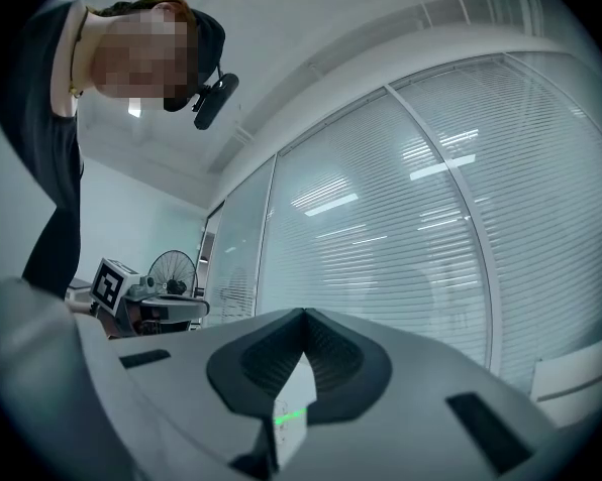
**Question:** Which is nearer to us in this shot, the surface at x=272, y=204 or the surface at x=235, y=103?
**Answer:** surface at x=272, y=204

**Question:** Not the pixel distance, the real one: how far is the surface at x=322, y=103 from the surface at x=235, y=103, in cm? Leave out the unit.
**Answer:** 136.4

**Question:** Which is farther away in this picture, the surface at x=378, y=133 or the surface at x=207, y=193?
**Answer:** surface at x=207, y=193

